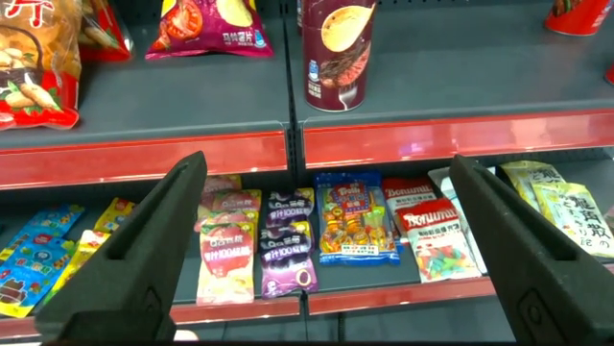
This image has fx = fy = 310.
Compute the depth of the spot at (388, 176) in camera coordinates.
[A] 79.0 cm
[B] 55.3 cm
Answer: A
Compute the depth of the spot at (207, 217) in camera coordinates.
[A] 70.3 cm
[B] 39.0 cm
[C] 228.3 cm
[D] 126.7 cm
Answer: A
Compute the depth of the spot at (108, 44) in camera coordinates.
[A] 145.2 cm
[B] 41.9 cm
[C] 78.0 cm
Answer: B
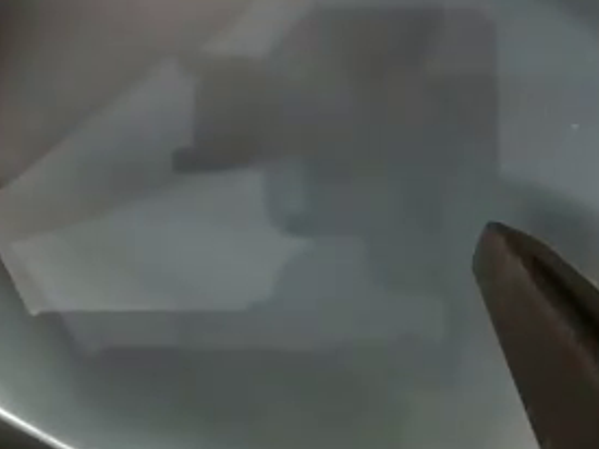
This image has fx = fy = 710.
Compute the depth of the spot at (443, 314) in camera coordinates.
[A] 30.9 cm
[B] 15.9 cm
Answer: B
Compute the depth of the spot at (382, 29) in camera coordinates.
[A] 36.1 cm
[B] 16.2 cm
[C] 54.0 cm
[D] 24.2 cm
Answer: B
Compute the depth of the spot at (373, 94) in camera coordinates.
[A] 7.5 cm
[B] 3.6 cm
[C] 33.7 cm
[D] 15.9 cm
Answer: D
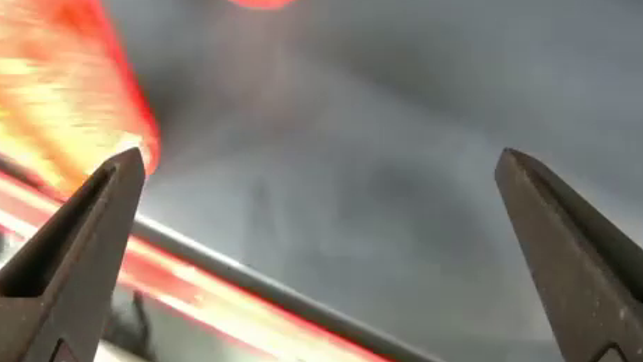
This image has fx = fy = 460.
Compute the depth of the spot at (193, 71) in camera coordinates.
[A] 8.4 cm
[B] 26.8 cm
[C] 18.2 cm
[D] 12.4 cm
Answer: B
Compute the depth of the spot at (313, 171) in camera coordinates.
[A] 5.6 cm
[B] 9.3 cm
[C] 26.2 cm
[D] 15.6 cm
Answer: C
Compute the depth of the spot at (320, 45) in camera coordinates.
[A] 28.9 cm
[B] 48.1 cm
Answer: A
